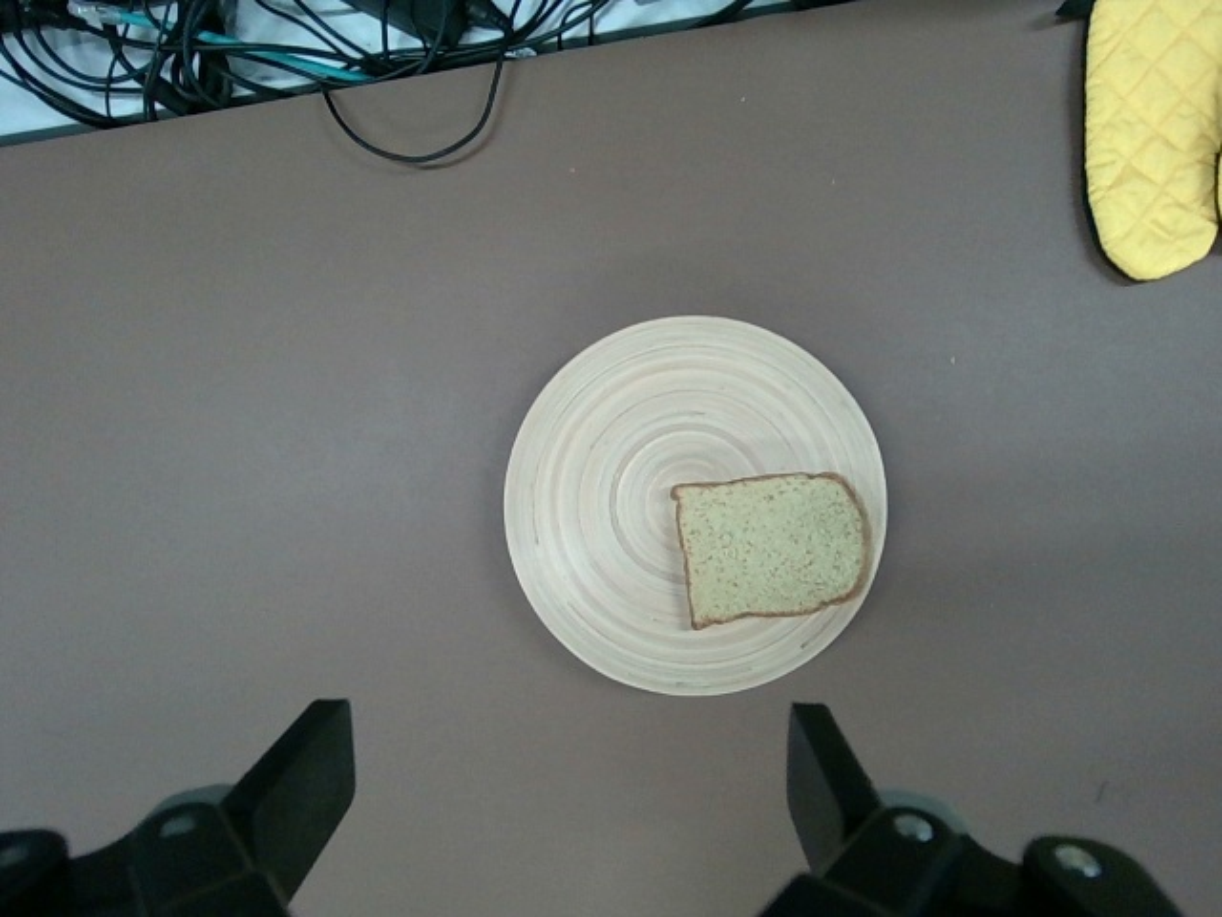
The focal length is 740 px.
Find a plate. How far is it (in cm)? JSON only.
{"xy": [684, 400], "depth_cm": 61.4}
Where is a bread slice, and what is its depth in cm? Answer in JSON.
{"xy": [774, 545], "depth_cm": 58.4}
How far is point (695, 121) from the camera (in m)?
0.630
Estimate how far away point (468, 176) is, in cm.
63.9
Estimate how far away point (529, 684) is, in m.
0.637
